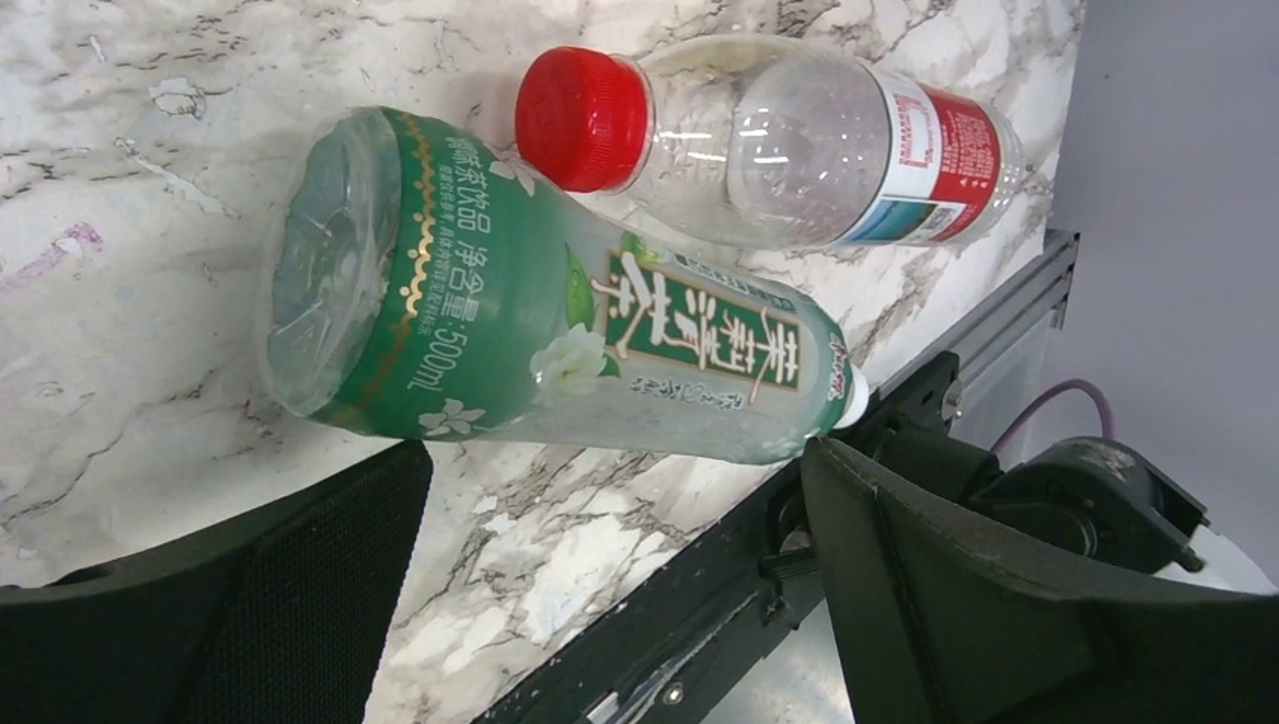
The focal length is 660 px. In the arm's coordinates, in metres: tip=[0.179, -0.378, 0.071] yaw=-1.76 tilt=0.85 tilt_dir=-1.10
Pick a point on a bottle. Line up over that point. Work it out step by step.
Bottle: pixel (477, 315)
Spot straight below the gripper: (594, 440)
Gap right in the picture ≈ -0.031 m
Gap up in the picture ≈ 0.040 m
Picture right, in the arm's axes = (cos(yaw), sin(yaw)) = (cos(-1.76), sin(-1.76)) = (-0.188, -0.982)
Picture up, in the arm's axes = (-sin(yaw), cos(yaw)) = (0.982, -0.188)
Move = gap right × picture right + gap up × picture up = -0.031 × (-0.188, -0.982) + 0.040 × (0.982, -0.188) = (0.045, 0.023) m
Goal = tip + move = (0.179, -0.378) + (0.045, 0.023) = (0.224, -0.355) m
Length of the move = √(0.045² + 0.023²) = 0.051 m
Lined up already (within 0.02 m)? 0.051 ≥ 0.02, so no
